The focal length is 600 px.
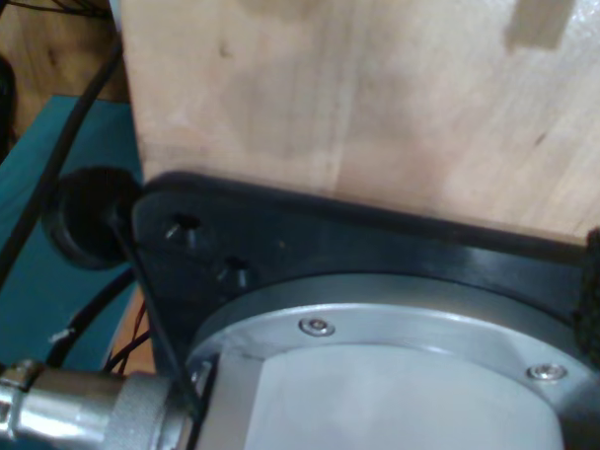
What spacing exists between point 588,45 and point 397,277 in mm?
60

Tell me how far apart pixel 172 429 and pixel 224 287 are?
36 millimetres

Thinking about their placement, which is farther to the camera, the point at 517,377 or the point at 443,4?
the point at 517,377

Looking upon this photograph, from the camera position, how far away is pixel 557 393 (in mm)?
147

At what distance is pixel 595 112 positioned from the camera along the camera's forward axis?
97 mm

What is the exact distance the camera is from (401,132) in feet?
0.35

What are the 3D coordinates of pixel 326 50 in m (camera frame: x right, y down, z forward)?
(0.004, -0.028, 0.096)

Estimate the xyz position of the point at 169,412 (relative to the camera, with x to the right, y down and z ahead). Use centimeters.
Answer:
(-3.1, 4.5, 14.4)

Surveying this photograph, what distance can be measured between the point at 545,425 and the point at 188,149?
10.3 cm

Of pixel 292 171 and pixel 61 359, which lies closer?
pixel 292 171

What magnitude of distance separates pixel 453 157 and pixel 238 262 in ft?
0.17

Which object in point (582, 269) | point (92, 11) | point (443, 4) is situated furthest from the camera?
point (92, 11)

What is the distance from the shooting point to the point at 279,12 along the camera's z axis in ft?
0.30

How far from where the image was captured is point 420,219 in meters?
0.12

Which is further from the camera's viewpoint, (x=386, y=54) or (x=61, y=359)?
(x=61, y=359)

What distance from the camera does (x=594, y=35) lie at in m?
0.09

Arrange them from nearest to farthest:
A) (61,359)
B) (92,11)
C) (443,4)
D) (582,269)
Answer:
(443,4) < (582,269) < (61,359) < (92,11)

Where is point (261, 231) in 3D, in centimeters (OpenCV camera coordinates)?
(-0.8, 0.1, 12.4)

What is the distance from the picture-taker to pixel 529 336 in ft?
0.43

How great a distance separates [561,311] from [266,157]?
7.1 cm

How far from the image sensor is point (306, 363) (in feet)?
0.46

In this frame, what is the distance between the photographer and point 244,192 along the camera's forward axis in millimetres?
121
